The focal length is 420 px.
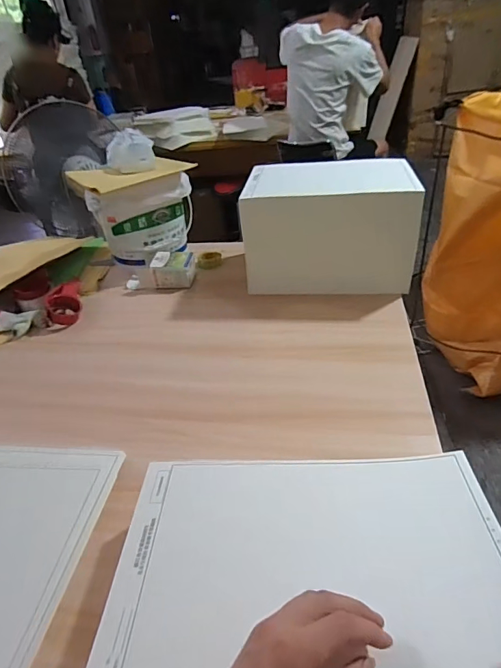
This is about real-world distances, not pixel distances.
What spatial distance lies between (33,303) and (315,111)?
1596mm

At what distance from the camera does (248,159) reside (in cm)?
239.8

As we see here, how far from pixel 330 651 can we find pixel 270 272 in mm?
747

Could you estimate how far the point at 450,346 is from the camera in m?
1.683

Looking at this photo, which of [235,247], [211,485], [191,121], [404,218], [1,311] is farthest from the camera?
[191,121]

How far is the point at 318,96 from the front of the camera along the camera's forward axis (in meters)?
1.940

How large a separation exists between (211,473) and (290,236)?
0.569 metres

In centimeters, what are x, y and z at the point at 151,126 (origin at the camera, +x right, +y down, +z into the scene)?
(-56.9, -119.6, 241.7)

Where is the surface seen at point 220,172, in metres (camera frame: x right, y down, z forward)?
(-0.179, -0.946, 2.464)

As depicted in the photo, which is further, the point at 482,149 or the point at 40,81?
the point at 40,81

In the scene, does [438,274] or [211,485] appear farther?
[438,274]

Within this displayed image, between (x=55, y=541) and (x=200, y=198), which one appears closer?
(x=55, y=541)

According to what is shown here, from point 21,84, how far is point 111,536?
2.255 metres

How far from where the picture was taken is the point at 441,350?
179.5 cm

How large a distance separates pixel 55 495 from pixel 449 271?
1610 mm

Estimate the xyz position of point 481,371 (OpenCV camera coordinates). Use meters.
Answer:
(0.891, 0.144, 1.621)

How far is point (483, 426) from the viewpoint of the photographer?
1.537 meters

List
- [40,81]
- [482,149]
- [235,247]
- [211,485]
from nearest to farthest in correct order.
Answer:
[211,485]
[235,247]
[482,149]
[40,81]

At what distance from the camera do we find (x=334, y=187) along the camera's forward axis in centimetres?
90.6

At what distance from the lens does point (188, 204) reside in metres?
1.150

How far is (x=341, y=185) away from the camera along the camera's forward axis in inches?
35.86

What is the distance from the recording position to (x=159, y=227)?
1.060 m

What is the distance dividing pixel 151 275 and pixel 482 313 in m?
1.335
